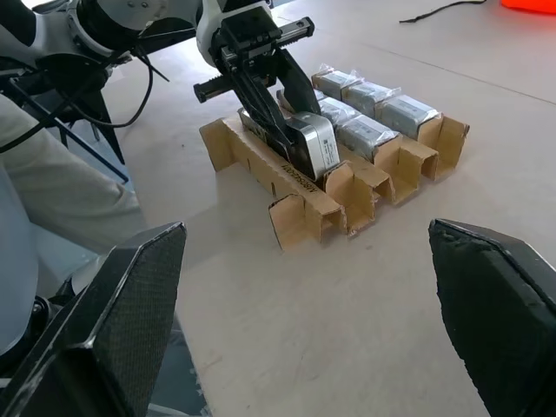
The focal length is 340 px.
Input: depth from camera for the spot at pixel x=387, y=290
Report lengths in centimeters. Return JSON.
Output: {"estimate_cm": 21.2}
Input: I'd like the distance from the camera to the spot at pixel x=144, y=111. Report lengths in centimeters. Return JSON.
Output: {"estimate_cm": 49.1}
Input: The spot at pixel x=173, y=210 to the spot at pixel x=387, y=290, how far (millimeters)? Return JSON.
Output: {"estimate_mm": 201}
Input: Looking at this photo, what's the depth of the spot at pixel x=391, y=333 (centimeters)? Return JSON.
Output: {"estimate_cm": 19.3}
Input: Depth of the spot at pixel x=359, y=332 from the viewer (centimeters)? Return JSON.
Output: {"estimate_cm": 19.7}
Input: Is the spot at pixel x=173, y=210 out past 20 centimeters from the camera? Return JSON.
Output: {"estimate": true}
